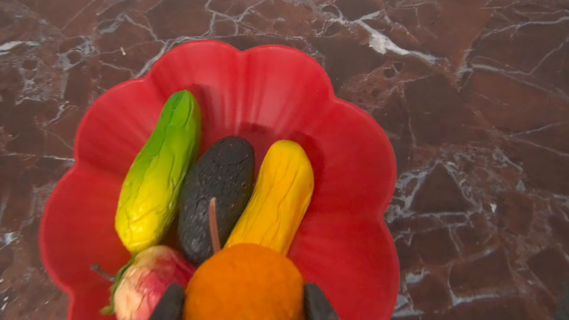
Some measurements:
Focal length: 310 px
Which side, right or left, should the arm veer to avoid clipping the green-yellow fruit at 163,160?
right
Would turning the camera to the right make the green-yellow fruit at 163,160 drift toward the edge of the frame?
yes
